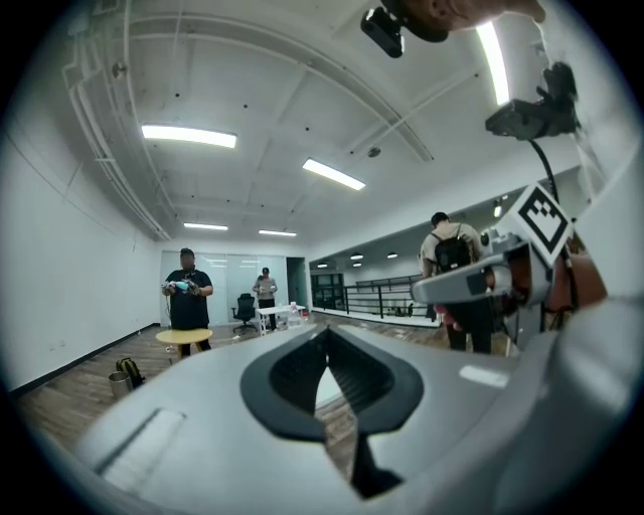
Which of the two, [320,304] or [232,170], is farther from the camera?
[320,304]

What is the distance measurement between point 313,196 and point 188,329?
4075 millimetres

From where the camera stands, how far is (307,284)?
18.961 ft

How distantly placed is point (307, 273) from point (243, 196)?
3.58 metres

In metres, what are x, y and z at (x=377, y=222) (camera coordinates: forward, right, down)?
(3.616, 1.423, -0.668)

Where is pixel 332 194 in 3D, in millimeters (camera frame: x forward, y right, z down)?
(4260, 339, -1606)

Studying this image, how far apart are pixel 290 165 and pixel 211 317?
484.5cm

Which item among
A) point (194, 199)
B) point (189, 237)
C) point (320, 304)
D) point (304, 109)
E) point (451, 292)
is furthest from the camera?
point (320, 304)

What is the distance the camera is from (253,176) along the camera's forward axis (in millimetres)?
3250

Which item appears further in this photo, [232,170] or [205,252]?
[205,252]

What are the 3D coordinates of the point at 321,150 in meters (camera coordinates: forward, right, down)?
(2.695, 0.011, -1.976)

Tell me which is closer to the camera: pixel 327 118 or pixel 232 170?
pixel 327 118

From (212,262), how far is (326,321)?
4077mm

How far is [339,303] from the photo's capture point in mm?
5352

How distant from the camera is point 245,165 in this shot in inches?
112.26

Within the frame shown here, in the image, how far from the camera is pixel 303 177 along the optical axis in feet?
11.53

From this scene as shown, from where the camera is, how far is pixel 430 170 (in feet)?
8.39

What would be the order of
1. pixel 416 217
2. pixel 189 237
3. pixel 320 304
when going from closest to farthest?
pixel 416 217, pixel 189 237, pixel 320 304

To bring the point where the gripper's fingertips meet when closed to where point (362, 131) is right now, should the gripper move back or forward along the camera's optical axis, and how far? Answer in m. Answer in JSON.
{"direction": "forward", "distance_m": 2.130}

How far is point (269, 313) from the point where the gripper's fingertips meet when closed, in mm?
2599

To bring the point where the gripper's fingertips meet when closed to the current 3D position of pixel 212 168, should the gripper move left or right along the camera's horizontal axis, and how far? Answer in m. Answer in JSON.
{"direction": "left", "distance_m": 2.416}

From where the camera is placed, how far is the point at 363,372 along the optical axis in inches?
2.69

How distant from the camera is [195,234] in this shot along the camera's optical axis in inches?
164.83

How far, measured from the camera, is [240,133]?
205.2 cm

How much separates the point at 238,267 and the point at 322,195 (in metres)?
3.64

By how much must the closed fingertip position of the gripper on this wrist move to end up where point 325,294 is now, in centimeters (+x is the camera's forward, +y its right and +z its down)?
(551.5, 16.6, 166.3)

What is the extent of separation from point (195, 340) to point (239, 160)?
322.9 centimetres
